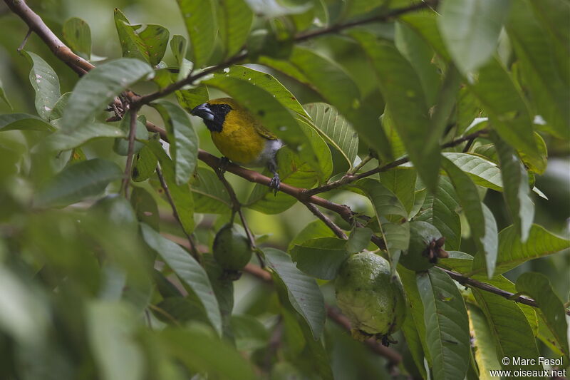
Q: The green guava fruit at <370, 296> is bigger or the brown branch at <385, 166> is bigger?
A: the brown branch
Q: For a two-finger grasp, how wide is the thin twig at <176, 214>?
A: ~3 millimeters
Q: Would a ruler show the green guava fruit at <370, 296> as wider than 25 millimeters? (Y/N)
A: Y
Q: So how far is the brown branch at <385, 166> from the green guava fruit at <370, 296>?
A: ~91 millimeters
